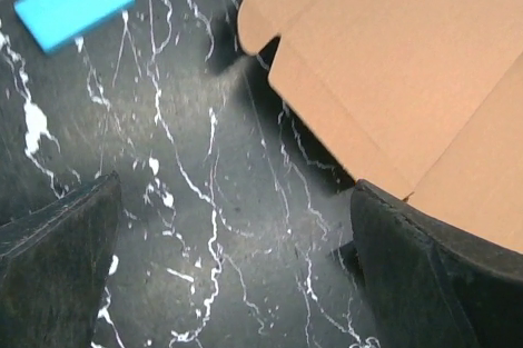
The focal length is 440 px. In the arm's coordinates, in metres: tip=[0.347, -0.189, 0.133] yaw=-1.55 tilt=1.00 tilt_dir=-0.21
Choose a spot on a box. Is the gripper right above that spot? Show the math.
Box: at (433, 61)
Where the gripper would land: (172, 183)
Error right in the picture ≈ 0.163 m
Error up in the picture ≈ 0.078 m
Picture right, in the arm's axes = (cos(yaw), sin(yaw)) = (cos(-1.55), sin(-1.55)) = (0.021, -1.000)
Picture up, in the arm's axes = (-sin(yaw), cos(yaw)) = (1.000, 0.021)
Move = error right × picture right + error up × picture up = 0.163 × (0.021, -1.000) + 0.078 × (1.000, 0.021) = (0.081, -0.161) m
New position = tip + move = (0.347, -0.189) + (0.081, -0.161) = (0.428, -0.350) m
Distance to move = √(0.081² + (-0.161)²) = 0.180 m
Lined up (within 0.02 m)? 0.180 ≥ 0.02, so no
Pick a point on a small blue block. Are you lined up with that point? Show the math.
Small blue block: at (60, 11)
Where the gripper would land: (172, 183)
Error right in the picture ≈ -0.064 m
Error up in the picture ≈ 0.091 m
Picture right, in the arm's axes = (cos(yaw), sin(yaw)) = (cos(-1.55), sin(-1.55)) = (0.021, -1.000)
Picture up, in the arm's axes = (-sin(yaw), cos(yaw)) = (1.000, 0.021)
Move = error right × picture right + error up × picture up = -0.064 × (0.021, -1.000) + 0.091 × (1.000, 0.021) = (0.090, 0.066) m
New position = tip + move = (0.347, -0.189) + (0.090, 0.066) = (0.437, -0.123) m
Distance to move = √(0.090² + 0.066²) = 0.112 m
Lined up (within 0.02 m)? 0.112 ≥ 0.02, so no
